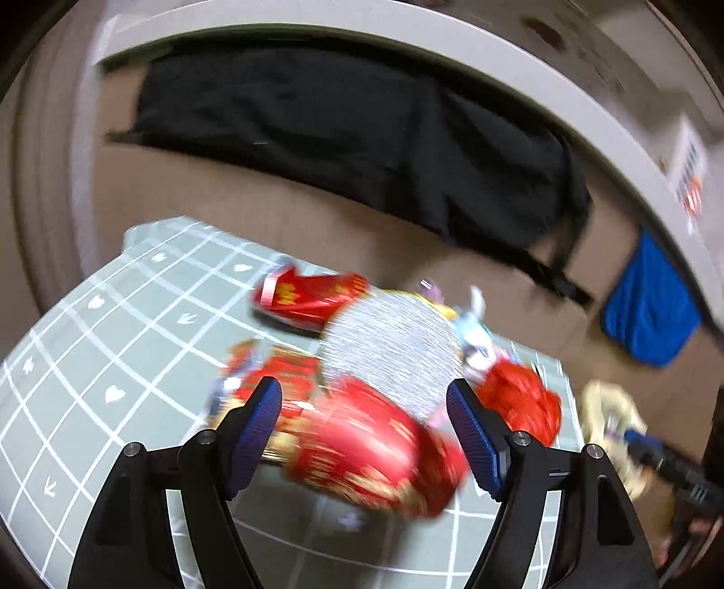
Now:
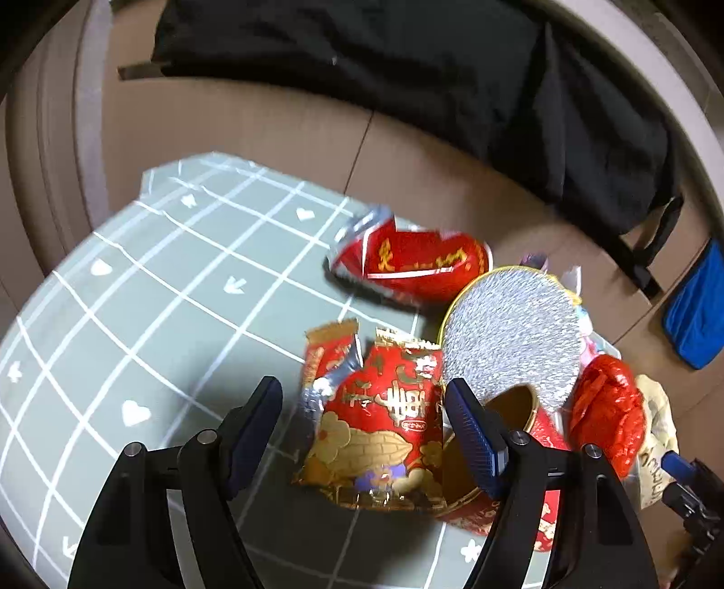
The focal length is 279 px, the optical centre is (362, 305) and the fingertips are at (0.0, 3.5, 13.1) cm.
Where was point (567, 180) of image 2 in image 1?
[452, 212]
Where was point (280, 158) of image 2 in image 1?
[230, 222]
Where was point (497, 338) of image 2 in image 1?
[367, 349]
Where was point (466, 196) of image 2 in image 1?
[376, 241]
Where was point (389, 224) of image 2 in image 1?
[291, 271]
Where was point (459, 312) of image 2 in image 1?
[334, 331]
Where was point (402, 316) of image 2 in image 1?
[305, 339]
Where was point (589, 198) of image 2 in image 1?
[483, 223]
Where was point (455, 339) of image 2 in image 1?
[332, 350]
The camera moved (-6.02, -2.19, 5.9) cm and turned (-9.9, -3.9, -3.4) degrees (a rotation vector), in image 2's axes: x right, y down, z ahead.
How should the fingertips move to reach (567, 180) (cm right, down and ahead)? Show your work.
In image 1: (452, 212)
Lens distortion: too large to triangulate
Depth by eye ~ 18.3 cm
Right of the camera ~ 18.7 cm
Down from the camera ~ -11.4 cm
From the fingertips = (right, down, depth) - fingertips = (18.7, -11.4, 18.3) - (0.0, 3.5, 13.1) = (18.7, -14.9, 5.2) cm
Between the fingers? no
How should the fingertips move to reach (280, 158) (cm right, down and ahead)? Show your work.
In image 1: (230, 222)
Lens distortion: too large to triangulate
Depth by eye ~ 26.1 cm
Right of the camera ~ -8.7 cm
Down from the camera ~ -15.8 cm
From the fingertips = (right, down, depth) - fingertips = (-8.7, -15.8, 26.1) - (0.0, 3.5, 13.1) = (-8.7, -19.3, 13.0) cm
Between the fingers? no
